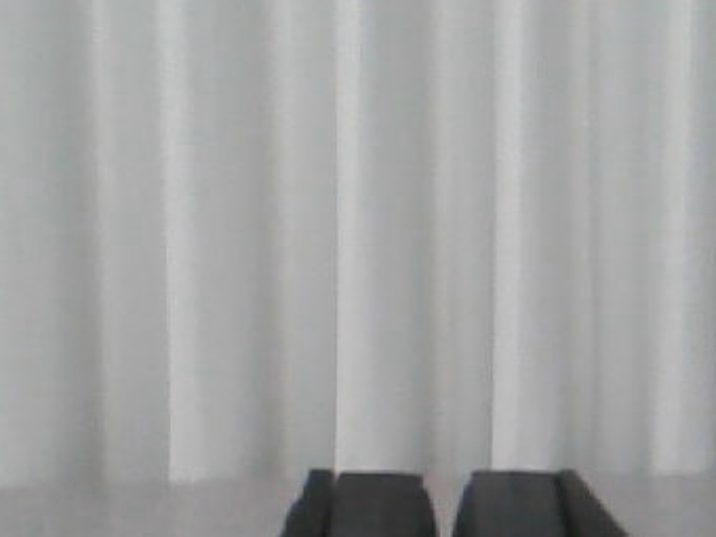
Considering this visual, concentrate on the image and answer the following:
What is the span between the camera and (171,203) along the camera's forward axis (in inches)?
32.47

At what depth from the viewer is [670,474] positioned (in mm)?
811

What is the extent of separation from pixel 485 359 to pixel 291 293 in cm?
16.6

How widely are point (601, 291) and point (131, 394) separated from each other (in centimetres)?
39.1

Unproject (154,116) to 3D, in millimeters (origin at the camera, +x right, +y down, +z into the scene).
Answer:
(-158, -118, 832)

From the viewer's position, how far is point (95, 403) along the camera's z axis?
2.843 feet

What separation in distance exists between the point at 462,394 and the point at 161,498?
0.249 meters

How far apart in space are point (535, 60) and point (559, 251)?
0.492 feet

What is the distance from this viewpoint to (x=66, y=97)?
33.00 inches

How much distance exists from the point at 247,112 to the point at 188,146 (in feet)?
0.174

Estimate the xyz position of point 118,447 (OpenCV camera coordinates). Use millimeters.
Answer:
(-195, 147, 865)

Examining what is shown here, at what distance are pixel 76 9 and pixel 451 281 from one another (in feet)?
1.180

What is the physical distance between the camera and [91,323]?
0.860 metres

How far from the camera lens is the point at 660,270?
0.804 metres

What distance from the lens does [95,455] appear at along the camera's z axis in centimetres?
87.1

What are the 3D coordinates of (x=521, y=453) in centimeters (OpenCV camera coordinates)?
(13.2, 15.0, 82.2)

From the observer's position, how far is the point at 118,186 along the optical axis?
0.842 metres

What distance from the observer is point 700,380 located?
0.810 meters
